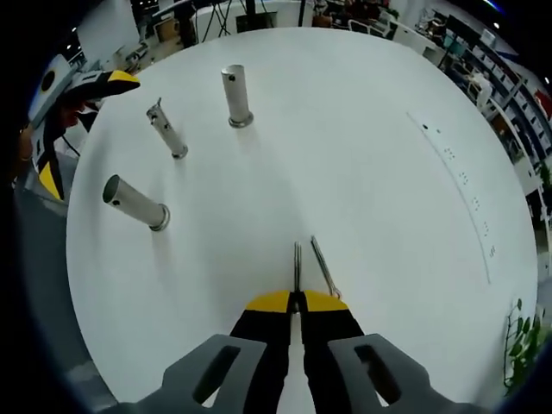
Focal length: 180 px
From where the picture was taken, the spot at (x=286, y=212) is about 141 mm away.
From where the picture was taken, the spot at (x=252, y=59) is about 228 mm away.
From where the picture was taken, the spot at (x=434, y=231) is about 142 mm away.
